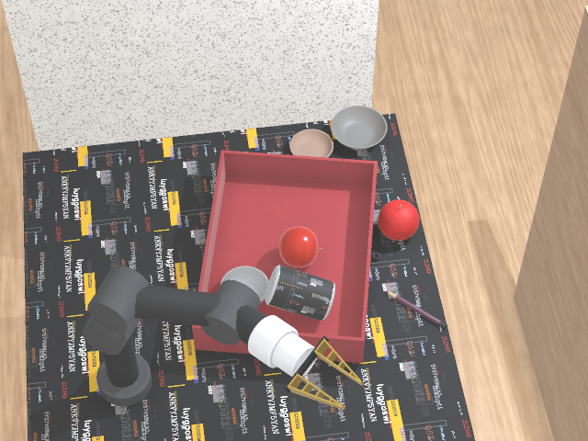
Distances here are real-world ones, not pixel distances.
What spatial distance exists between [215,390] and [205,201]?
0.416 metres

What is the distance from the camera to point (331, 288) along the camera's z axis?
7.521ft

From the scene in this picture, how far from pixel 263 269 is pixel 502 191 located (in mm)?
1273

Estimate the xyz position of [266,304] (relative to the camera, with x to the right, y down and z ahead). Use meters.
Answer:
(-0.049, 0.153, 2.357)

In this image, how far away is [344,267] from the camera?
2.405 m

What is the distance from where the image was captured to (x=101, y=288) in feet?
6.584

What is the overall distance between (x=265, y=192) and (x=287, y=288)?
11.77 inches

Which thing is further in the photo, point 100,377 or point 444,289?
point 444,289

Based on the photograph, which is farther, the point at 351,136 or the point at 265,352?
the point at 351,136

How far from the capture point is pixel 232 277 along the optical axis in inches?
93.54

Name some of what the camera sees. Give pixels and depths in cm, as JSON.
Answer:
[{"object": "bowl", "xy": [358, 127], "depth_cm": 260.8}]

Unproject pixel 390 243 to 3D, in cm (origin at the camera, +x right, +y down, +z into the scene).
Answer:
(18.3, 4.4, 244.1)

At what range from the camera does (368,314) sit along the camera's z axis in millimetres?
2348

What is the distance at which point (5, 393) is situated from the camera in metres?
3.135

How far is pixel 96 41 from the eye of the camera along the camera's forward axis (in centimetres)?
272.4

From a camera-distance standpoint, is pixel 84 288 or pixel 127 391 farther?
pixel 84 288

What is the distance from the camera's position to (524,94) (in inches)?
146.10

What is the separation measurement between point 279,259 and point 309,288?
0.154m
